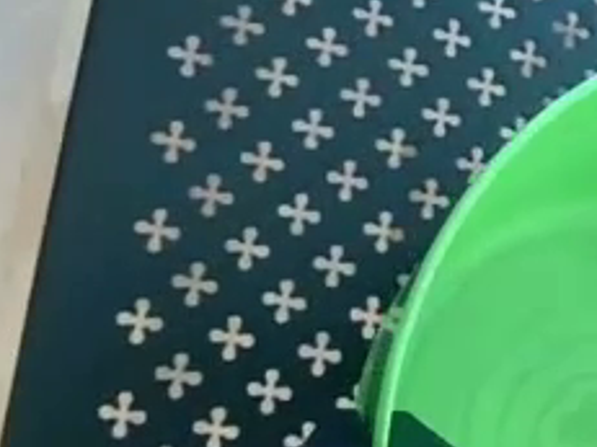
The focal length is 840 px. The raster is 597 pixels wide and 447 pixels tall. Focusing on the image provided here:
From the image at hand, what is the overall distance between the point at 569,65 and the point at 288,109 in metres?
0.058

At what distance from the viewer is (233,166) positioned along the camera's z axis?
0.496ft

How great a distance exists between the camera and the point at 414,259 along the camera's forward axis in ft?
0.506

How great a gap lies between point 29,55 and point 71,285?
0.598 ft

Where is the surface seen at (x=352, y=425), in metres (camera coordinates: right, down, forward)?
(0.007, 0.025, 0.101)

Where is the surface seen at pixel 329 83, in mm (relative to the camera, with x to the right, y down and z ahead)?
(6, -25, 158)

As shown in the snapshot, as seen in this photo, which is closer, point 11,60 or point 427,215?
point 427,215

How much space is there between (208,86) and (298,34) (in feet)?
0.064

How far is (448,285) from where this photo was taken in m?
0.144

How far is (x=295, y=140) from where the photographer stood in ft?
0.506

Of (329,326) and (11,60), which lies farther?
(11,60)

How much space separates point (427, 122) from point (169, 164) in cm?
4.9

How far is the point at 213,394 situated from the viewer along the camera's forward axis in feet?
0.468

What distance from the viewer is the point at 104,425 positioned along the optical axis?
0.454 ft

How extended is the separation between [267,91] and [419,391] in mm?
60

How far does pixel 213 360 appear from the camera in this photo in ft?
0.472

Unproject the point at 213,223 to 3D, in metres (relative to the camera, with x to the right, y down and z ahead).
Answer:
(-0.015, 0.000, 0.148)

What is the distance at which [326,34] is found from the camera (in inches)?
6.27

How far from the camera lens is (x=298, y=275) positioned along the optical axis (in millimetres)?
150
